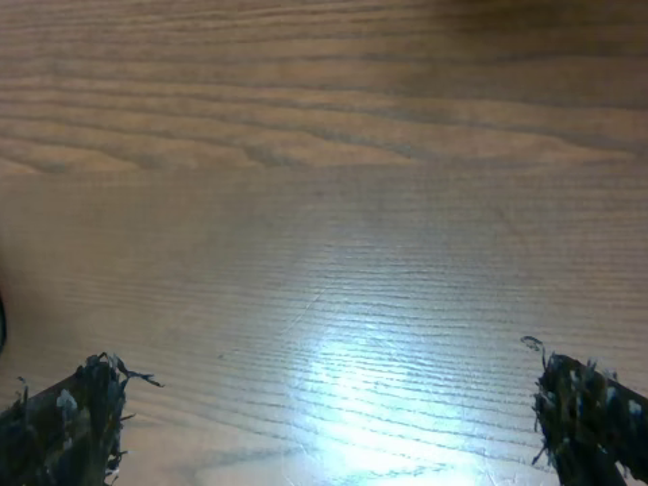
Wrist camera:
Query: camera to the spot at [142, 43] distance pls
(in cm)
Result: Roughly 28.2 centimetres.
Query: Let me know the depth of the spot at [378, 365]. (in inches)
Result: About 10.4 inches from the camera.
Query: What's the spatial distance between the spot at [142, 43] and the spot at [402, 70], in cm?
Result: About 17.0 centimetres, straight-line.
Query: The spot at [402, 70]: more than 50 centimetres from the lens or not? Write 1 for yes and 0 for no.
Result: 0
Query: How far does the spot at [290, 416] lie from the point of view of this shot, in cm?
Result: The depth is 28.4 centimetres.
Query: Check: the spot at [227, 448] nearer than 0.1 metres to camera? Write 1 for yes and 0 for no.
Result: 0
